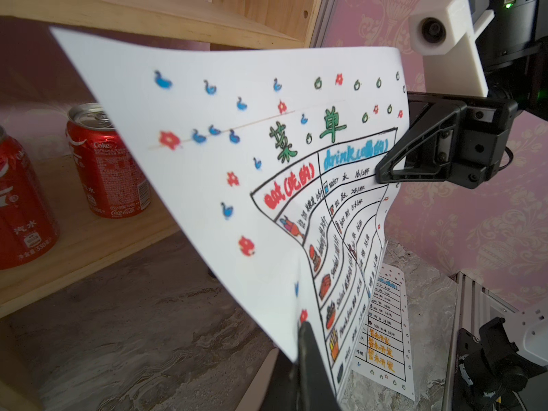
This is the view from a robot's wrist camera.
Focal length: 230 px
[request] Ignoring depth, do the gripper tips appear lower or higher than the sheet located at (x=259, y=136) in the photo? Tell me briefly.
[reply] The gripper tips are lower in the photo.
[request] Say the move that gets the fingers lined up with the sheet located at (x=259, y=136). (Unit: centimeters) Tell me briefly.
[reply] I'd say 1.7 centimeters left and 6.8 centimeters up.
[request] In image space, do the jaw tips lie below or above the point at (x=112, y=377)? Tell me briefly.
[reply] The jaw tips appear above the point at (x=112, y=377) in the frame.
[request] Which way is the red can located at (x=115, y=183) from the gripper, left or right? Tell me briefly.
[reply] Left!
